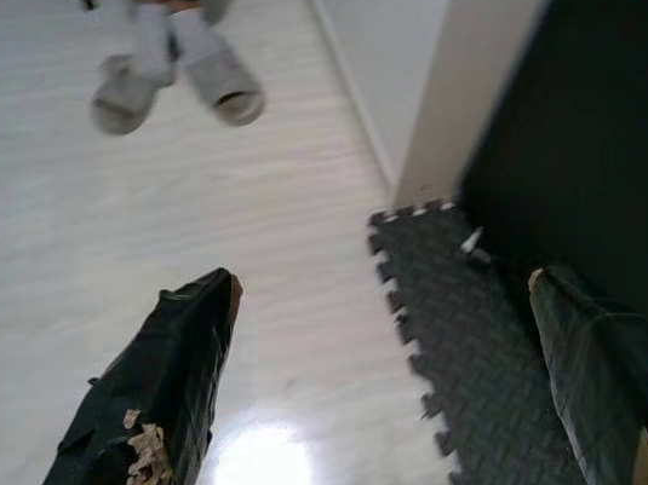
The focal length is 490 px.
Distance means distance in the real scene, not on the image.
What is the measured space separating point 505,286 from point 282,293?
14.28 inches

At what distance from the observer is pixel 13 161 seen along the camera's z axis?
92.7 centimetres

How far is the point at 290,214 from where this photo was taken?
86.7 cm

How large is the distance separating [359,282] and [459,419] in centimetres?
25.6

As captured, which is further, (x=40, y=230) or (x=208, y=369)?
(x=40, y=230)

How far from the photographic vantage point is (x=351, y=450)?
2.289ft

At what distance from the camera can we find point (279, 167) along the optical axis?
0.909 meters

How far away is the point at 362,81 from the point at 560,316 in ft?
2.692

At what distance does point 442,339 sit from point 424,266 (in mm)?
124

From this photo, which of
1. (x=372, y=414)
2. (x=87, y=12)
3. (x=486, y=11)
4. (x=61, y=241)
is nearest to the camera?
(x=486, y=11)

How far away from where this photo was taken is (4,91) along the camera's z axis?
1004 millimetres

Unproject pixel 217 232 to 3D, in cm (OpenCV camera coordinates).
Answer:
(-18.2, -1.7, 84.9)

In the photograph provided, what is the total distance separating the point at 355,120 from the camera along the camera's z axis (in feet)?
3.143

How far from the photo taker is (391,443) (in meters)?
0.701

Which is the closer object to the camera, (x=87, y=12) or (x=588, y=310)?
(x=588, y=310)

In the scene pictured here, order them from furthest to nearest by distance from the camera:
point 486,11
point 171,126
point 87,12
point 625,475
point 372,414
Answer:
point 87,12, point 171,126, point 372,414, point 486,11, point 625,475

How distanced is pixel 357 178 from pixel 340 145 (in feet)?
0.259

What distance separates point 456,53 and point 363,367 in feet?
1.510

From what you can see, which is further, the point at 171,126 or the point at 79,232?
the point at 171,126

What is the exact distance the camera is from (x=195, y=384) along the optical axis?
79 millimetres

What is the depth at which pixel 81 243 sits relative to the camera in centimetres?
84.8

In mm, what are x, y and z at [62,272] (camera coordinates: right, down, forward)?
(-434, 50, 828)

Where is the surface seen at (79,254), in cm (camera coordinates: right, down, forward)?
(-41.2, 2.0, 84.0)
